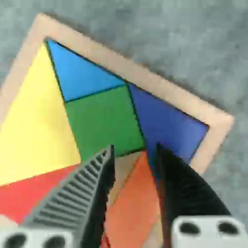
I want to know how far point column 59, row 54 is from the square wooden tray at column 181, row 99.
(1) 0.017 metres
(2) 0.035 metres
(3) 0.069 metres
(3) 0.069 metres

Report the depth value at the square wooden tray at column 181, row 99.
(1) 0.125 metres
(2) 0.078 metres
(1) 0.125 metres

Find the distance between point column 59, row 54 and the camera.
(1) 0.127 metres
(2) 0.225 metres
(1) 0.127 metres

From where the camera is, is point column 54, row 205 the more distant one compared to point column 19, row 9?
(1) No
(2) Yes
(1) No

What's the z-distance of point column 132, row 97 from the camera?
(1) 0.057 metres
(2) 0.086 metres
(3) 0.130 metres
(3) 0.130 metres

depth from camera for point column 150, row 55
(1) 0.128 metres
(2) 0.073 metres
(1) 0.128 metres

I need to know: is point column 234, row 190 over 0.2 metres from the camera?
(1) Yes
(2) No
(2) No

